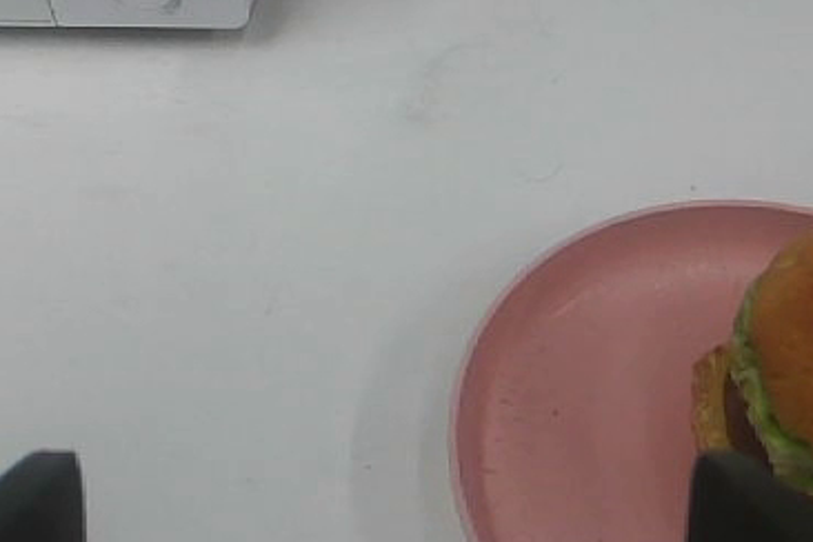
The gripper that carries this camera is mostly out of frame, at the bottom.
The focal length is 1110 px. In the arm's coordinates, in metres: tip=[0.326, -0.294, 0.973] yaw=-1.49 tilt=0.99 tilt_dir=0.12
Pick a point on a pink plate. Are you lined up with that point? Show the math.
Pink plate: at (591, 416)
Spot straight below the gripper: below the picture
Error right in the picture ~ 0.064 m
Error up in the picture ~ 0.133 m
Picture right, in the arm's axes = (cos(yaw), sin(yaw)) = (cos(-1.49), sin(-1.49)) = (0.081, -0.997)
Picture up, in the arm's axes = (-sin(yaw), cos(yaw)) = (0.997, 0.081)
Move = error right * picture right + error up * picture up = 0.064 * (0.081, -0.997) + 0.133 * (0.997, 0.081) = (0.138, -0.053) m
New position = tip + move = (0.326, -0.294) + (0.138, -0.053) = (0.464, -0.347) m
Length of the move = sqrt(0.138**2 + (-0.053)**2) = 0.148 m
Lined up (within 0.02 m)? 0.148 >= 0.02, so no
